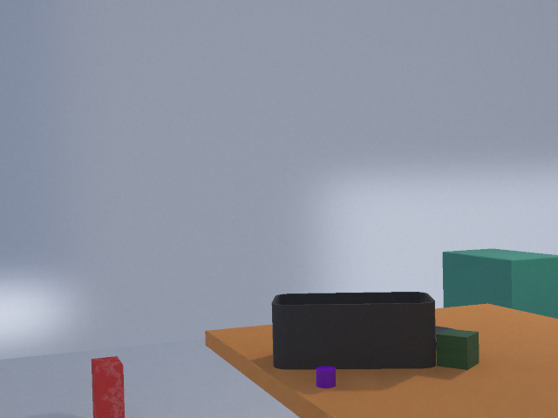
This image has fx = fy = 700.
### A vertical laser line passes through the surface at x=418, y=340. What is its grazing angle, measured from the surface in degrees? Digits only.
0

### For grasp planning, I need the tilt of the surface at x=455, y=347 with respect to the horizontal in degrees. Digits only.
90

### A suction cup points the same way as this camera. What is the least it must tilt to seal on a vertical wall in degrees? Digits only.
1

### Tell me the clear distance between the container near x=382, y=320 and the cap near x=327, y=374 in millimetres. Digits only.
72

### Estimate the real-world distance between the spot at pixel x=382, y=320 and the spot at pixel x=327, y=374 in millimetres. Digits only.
137

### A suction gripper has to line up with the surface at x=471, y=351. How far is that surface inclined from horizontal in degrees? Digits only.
90

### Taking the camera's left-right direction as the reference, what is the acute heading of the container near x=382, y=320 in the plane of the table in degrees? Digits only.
4

